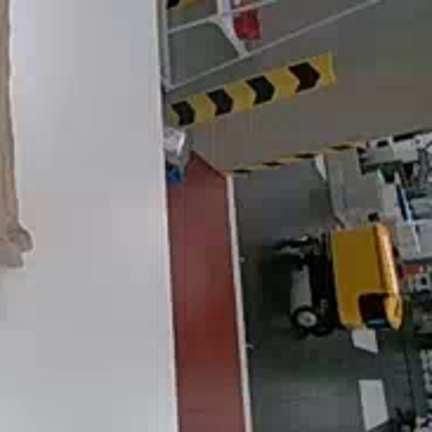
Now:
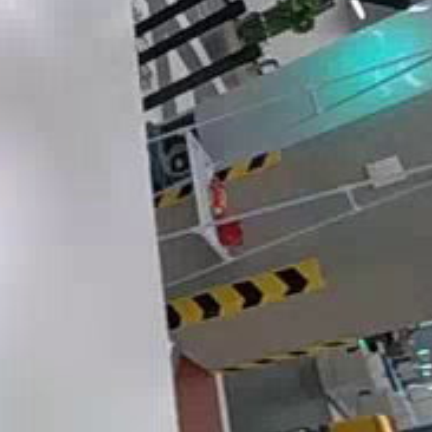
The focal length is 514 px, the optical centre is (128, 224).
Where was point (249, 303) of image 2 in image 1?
[260, 98]
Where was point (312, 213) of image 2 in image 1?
[334, 6]
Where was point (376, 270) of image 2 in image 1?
[389, 65]
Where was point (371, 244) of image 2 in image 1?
[388, 36]
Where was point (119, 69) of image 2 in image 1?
out of view
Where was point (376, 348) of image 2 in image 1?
[392, 179]
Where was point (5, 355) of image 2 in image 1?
out of view
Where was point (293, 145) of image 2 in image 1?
out of view
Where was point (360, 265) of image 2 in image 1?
[373, 59]
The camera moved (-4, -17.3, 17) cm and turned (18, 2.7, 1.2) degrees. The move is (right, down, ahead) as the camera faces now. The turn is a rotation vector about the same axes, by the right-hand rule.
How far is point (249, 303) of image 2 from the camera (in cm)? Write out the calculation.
Same point in image 1: (260, 98)
Lens distortion: small
With the camera's turn undone = (260, 98) rotated by (-18, -2.7, -1.2) degrees = (230, 260)
Parallax in y = 260 − 303 = -43 px
Pixels from centre = 260 − 224 = 36 px
Depth = (focal length × move down − pixels from centre × move ahead) ÷ parallax = (514 × (-17.3) − 36 × 17) ÷ (-43) = (-8892.2 − 612) ÷ (-43) = -9504.2 ÷ (-43) = 221.0 cm
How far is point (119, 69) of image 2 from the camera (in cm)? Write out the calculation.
Same point in image 1: out of view, so can't triangulate
Depth ≈ 64.9 cm
